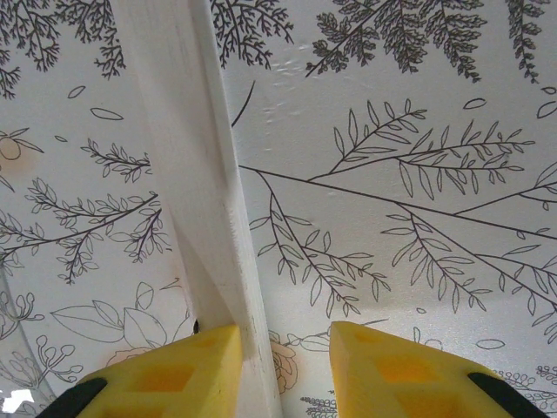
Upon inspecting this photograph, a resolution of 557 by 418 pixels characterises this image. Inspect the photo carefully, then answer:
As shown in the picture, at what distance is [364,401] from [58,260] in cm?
10.1

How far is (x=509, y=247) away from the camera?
0.092 m

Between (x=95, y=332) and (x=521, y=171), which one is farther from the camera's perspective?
(x=95, y=332)

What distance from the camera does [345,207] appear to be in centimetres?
9.3

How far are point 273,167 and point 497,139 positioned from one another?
5.7cm

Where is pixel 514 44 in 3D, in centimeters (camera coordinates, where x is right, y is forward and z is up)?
(5.4, 7.7, 3.8)

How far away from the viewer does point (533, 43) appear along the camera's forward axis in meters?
0.077

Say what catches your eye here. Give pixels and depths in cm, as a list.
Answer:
- white rail (187,174): 9.2 cm

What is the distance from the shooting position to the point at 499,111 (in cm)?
8.2

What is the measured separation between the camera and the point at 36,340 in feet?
0.395

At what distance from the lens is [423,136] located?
0.085m

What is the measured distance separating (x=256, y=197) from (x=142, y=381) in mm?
51

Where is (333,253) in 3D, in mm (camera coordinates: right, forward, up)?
(15, 98, -13)

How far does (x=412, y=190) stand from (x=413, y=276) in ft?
0.085

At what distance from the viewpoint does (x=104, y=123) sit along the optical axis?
0.093m

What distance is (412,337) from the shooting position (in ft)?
0.342
